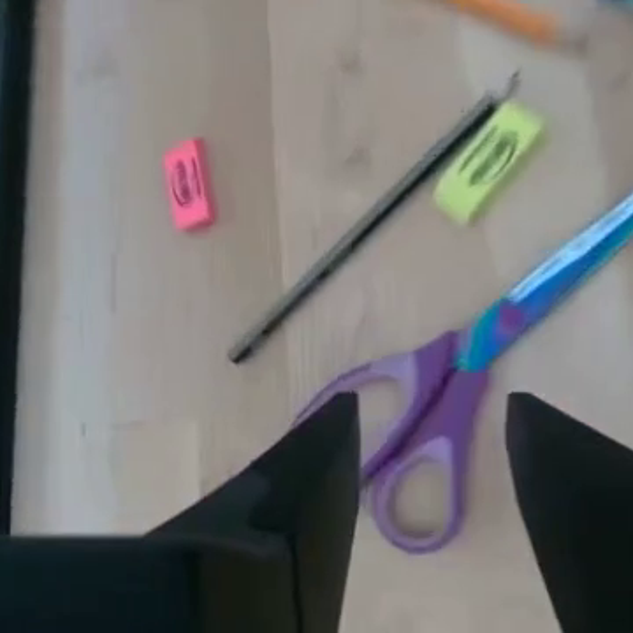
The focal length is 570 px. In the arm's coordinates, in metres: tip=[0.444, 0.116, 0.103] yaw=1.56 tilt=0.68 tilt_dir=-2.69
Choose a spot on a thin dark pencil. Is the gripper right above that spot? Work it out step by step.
Thin dark pencil: at (364, 229)
Where the gripper would land: (513, 442)
Offset right in the picture ≈ -0.056 m
Offset up in the picture ≈ 0.089 m
Picture right, in the arm's axes = (cos(yaw), sin(yaw)) = (cos(1.56), sin(1.56)) = (0.011, 1.000)
Picture up, in the arm's axes = (-sin(yaw), cos(yaw)) = (-1.000, 0.011)
Move = offset right × picture right + offset up × picture up = -0.056 × (0.011, 1.000) + 0.089 × (-1.000, 0.011) = (-0.090, -0.055) m
Goal = tip + move = (0.444, 0.116) + (-0.090, -0.055) = (0.354, 0.061) m
Distance to move = √((-0.090)² + (-0.055)²) = 0.105 m
Lined up (within 0.02 m)? 0.105 ≥ 0.02, so no
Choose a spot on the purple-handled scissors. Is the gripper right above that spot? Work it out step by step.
Purple-handled scissors: at (477, 380)
Where the gripper would land: (513, 442)
Offset right in the picture ≈ -0.011 m
Offset up in the picture ≈ 0.023 m
Picture right, in the arm's axes = (cos(yaw), sin(yaw)) = (cos(1.56), sin(1.56)) = (0.011, 1.000)
Picture up, in the arm's axes = (-sin(yaw), cos(yaw)) = (-1.000, 0.011)
Move = offset right × picture right + offset up × picture up = -0.011 × (0.011, 1.000) + 0.023 × (-1.000, 0.011) = (-0.023, -0.011) m
Goal = tip + move = (0.444, 0.116) + (-0.023, -0.011) = (0.421, 0.105) m
Distance to move = √((-0.023)² + (-0.011)²) = 0.025 m
Lined up (within 0.02 m)? 0.025 ≥ 0.02, so no
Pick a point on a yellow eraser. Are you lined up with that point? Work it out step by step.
Yellow eraser: at (487, 162)
Where the gripper would land: (513, 442)
Offset right in the picture ≈ -0.002 m
Offset up in the picture ≈ 0.109 m
Picture right, in the arm's axes = (cos(yaw), sin(yaw)) = (cos(1.56), sin(1.56)) = (0.011, 1.000)
Picture up, in the arm's axes = (-sin(yaw), cos(yaw)) = (-1.000, 0.011)
Move = offset right × picture right + offset up × picture up = -0.002 × (0.011, 1.000) + 0.109 × (-1.000, 0.011) = (-0.109, -0.001) m
Goal = tip + move = (0.444, 0.116) + (-0.109, -0.001) = (0.335, 0.115) m
Distance to move = √((-0.109)² + (-0.001)²) = 0.109 m
Lined up (within 0.02 m)? 0.109 ≥ 0.02, so no
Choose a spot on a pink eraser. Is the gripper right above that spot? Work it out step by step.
Pink eraser: at (185, 185)
Where the gripper would land: (513, 442)
Offset right in the picture ≈ -0.147 m
Offset up in the picture ≈ 0.123 m
Picture right, in the arm's axes = (cos(yaw), sin(yaw)) = (cos(1.56), sin(1.56)) = (0.011, 1.000)
Picture up, in the arm's axes = (-sin(yaw), cos(yaw)) = (-1.000, 0.011)
Move = offset right × picture right + offset up × picture up = -0.147 × (0.011, 1.000) + 0.123 × (-1.000, 0.011) = (-0.125, -0.146) m
Goal = tip + move = (0.444, 0.116) + (-0.125, -0.146) = (0.319, -0.030) m
Distance to move = √((-0.125)² + (-0.146)²) = 0.192 m
Lined up (within 0.02 m)? 0.192 ≥ 0.02, so no
